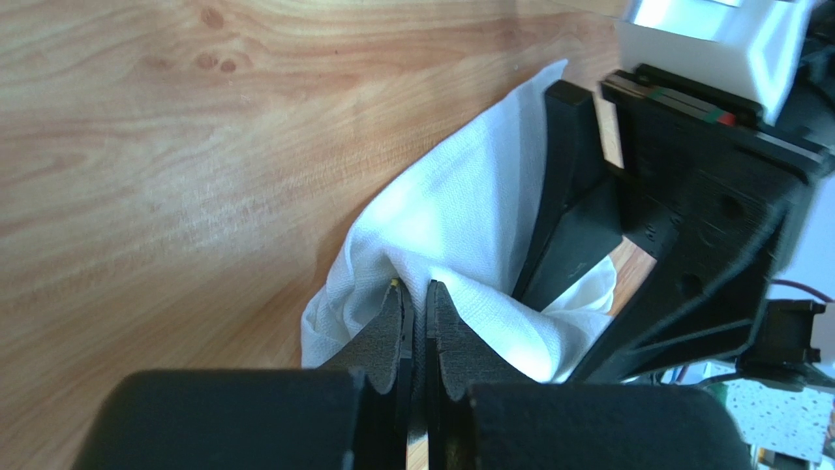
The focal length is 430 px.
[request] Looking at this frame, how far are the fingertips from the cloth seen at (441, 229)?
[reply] 1.3 inches from the fingertips.
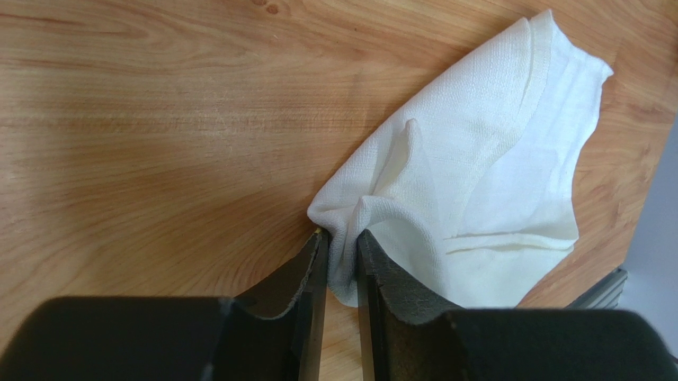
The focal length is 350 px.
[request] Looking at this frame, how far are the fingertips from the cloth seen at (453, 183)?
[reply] 3.4 inches from the fingertips.
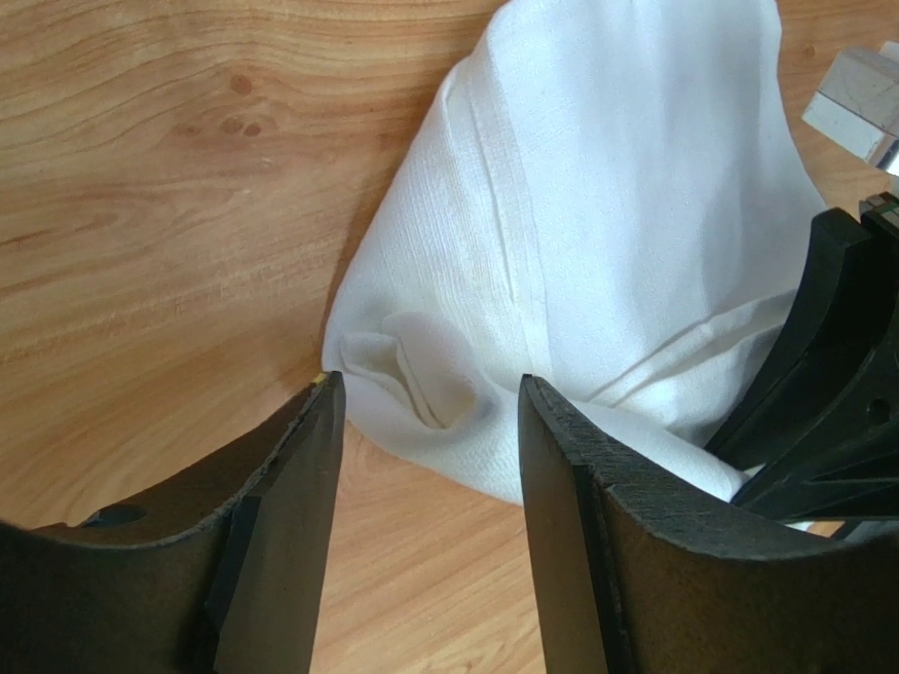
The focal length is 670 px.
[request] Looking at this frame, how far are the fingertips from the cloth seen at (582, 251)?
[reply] 4.3 inches from the fingertips.
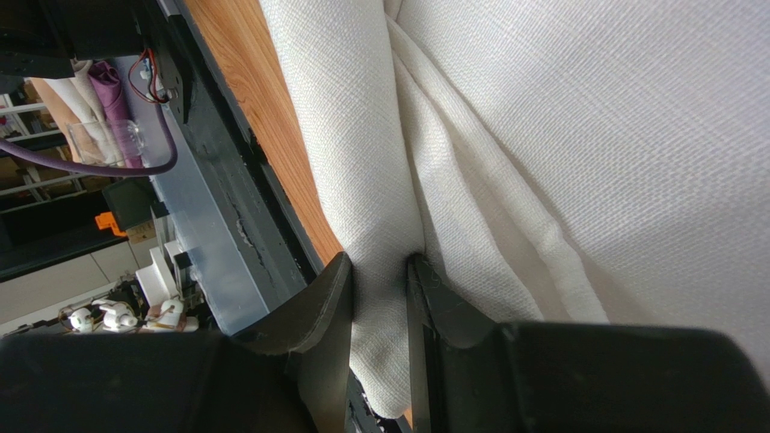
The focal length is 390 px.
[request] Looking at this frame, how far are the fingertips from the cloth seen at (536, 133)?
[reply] 3.0 inches from the fingertips.
